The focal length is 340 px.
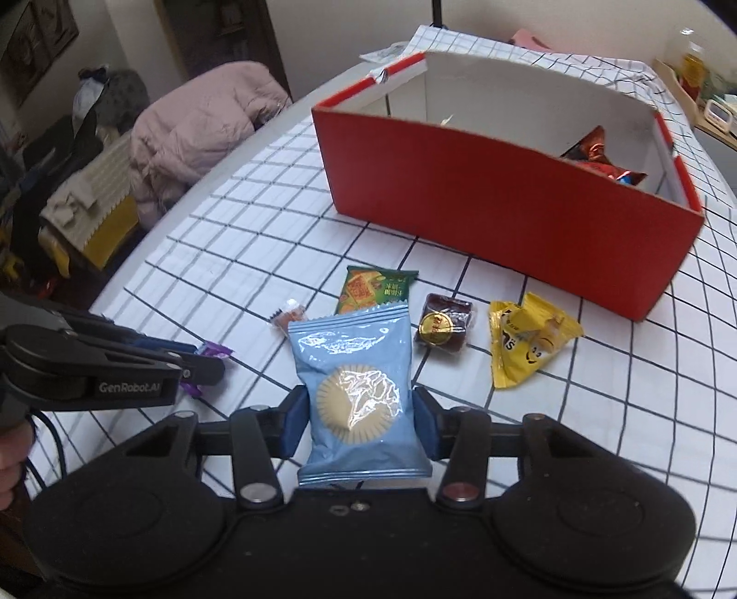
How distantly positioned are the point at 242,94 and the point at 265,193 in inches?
30.85

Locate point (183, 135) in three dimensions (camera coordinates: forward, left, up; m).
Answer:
(0.778, 0.508, 0.504)

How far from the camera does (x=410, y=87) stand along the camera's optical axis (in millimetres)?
313

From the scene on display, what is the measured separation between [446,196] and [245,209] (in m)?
0.22

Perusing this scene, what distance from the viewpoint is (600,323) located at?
20.6 cm

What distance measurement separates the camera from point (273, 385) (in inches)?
8.57

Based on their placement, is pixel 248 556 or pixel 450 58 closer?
pixel 248 556

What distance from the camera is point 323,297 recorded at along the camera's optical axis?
253 mm

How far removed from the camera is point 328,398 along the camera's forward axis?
0.13 meters

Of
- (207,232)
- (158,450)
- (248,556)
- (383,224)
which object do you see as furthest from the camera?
(207,232)

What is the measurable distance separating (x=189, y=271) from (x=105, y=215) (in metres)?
1.57

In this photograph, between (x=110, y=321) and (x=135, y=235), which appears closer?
(x=110, y=321)

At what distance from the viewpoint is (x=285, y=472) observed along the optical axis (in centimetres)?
18.0

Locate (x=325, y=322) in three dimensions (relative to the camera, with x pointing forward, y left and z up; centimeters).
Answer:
(15.3, 1.7, -0.4)

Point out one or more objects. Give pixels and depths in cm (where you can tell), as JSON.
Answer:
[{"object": "yellow packet", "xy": [529, 343], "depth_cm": 18.4}, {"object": "clear-wrapped brown candy", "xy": [289, 316]}, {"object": "green cracker packet", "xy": [376, 287], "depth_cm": 23.6}, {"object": "gold seal", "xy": [441, 325], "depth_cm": 19.8}, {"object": "orange-brown packet", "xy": [599, 156], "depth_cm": 22.7}, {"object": "open red box", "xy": [506, 207], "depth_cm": 19.9}]

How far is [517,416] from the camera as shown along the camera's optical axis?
18.2 centimetres

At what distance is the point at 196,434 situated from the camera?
8.2cm

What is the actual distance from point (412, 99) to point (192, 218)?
28.6 cm
